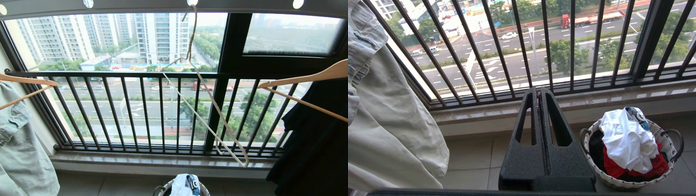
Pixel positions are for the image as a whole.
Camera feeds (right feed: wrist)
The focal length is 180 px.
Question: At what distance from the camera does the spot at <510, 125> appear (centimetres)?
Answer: ~131.1 cm

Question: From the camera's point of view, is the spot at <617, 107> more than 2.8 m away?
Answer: no

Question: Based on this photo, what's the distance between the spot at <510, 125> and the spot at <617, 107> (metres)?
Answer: ~0.763 m

